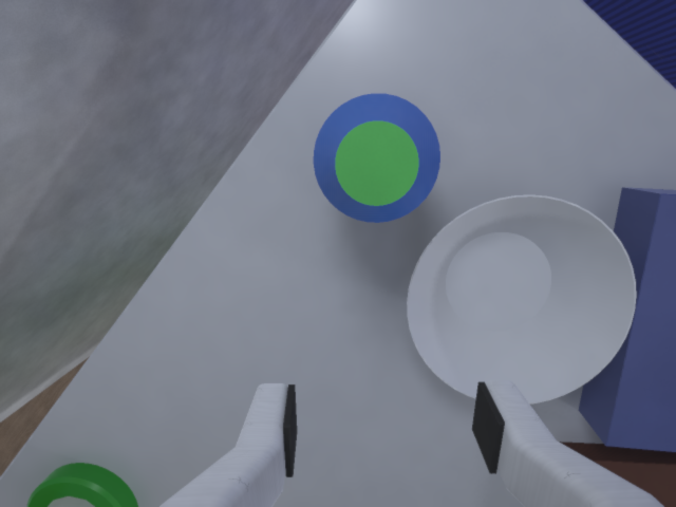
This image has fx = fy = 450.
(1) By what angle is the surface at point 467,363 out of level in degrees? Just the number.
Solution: 58
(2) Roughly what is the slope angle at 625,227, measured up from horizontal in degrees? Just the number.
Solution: 90
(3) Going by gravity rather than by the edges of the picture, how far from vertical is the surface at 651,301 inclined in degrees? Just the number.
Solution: 90
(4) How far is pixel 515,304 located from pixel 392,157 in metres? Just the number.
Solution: 0.20
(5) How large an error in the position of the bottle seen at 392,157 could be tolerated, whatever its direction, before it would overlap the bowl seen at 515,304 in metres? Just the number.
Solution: 0.03
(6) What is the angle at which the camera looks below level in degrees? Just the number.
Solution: 76
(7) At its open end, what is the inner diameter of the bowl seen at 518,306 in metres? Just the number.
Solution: 0.13
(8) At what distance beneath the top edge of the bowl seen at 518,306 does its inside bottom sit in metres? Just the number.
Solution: 0.05
